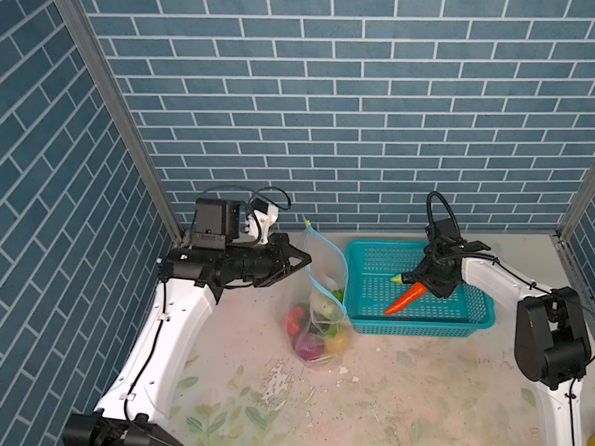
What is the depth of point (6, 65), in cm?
66.5
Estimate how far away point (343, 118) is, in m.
0.983
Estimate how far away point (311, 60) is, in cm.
87.8
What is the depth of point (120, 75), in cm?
90.0
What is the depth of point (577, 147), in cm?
105.4
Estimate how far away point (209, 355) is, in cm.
97.1
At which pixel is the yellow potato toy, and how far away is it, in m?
(339, 341), 0.912 m
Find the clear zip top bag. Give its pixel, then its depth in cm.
(323, 333), 83.8 cm
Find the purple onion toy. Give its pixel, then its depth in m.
(309, 346), 0.918 m
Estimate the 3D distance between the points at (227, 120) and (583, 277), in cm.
107.1
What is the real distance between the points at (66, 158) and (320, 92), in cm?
53.7
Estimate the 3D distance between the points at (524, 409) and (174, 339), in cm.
75.8
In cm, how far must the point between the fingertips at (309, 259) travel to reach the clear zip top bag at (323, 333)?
17.0
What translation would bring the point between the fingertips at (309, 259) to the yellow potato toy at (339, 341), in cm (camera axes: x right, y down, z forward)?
4.9, 18.2, 14.9
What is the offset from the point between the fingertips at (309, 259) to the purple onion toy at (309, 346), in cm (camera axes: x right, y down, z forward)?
-1.9, 19.5, 15.5
